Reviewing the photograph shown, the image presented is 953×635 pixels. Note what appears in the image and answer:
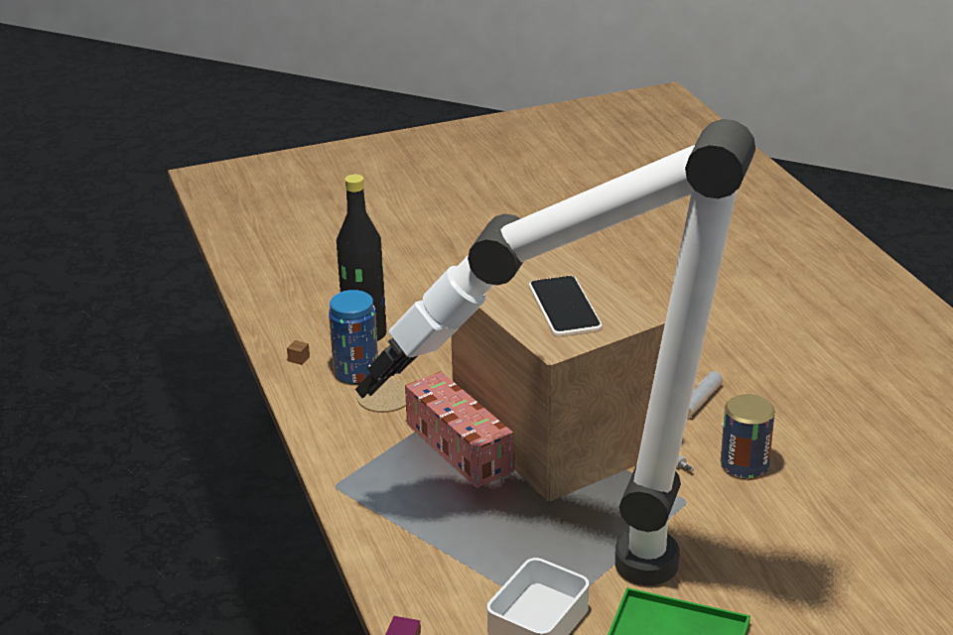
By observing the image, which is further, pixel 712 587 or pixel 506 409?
pixel 506 409

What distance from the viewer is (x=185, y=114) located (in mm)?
5128

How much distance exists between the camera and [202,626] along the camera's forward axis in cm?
303.8

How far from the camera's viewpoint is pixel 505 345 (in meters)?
2.20

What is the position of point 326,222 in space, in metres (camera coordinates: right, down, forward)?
(-0.297, -0.187, 2.979)

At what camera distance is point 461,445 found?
7.427 feet

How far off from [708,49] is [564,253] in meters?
2.48

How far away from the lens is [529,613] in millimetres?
2032

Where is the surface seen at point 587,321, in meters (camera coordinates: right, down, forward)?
(0.160, 0.006, 2.184)

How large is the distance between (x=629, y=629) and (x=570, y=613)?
86 millimetres

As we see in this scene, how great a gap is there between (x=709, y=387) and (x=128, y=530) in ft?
4.81

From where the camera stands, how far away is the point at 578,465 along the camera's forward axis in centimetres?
223.3

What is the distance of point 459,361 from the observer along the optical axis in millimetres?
2358

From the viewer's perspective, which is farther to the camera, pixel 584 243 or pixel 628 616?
pixel 584 243

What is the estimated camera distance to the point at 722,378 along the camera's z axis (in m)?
2.46

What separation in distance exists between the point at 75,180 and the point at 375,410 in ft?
8.55

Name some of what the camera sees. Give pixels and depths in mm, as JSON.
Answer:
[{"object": "box", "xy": [460, 429], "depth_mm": 2264}, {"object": "bottle", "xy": [361, 252], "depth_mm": 2510}]
